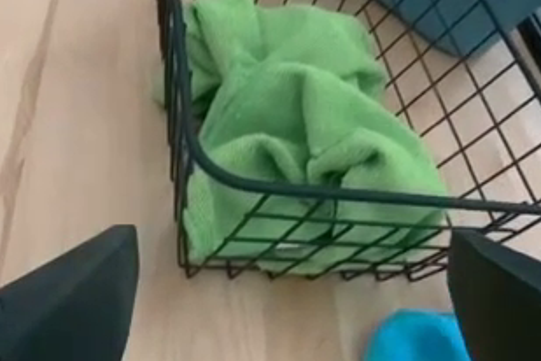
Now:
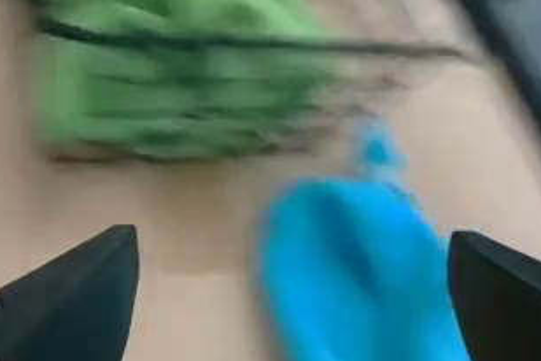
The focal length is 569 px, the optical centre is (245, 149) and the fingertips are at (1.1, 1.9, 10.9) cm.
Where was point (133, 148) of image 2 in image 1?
[259, 270]
